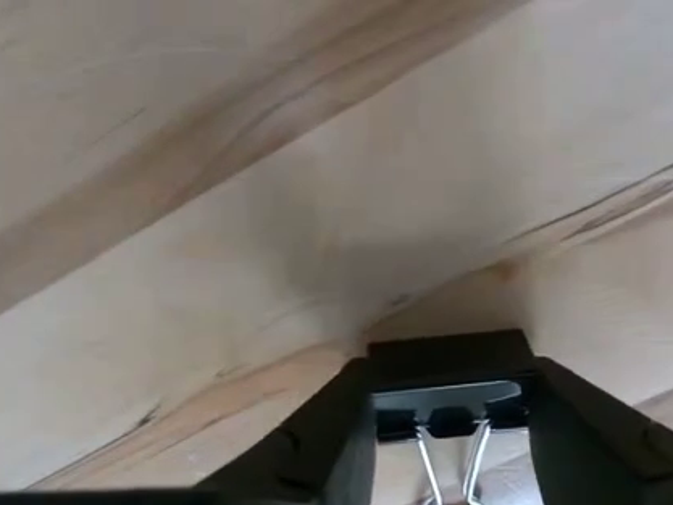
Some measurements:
Query: Lining up with the binder clip located at [449, 423] — what's the left/right and up/down move for the gripper? Use cm. Use signs: + is left and down.
Result: [+0.1, +0.7]
